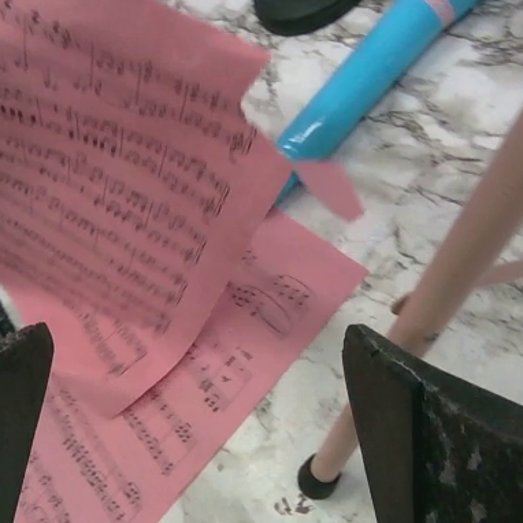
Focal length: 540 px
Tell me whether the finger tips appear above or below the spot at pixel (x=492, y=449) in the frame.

Above

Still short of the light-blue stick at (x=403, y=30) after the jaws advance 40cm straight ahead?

No

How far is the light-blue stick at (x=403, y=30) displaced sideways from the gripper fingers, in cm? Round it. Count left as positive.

-12

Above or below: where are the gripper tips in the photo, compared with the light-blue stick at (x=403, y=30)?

Below

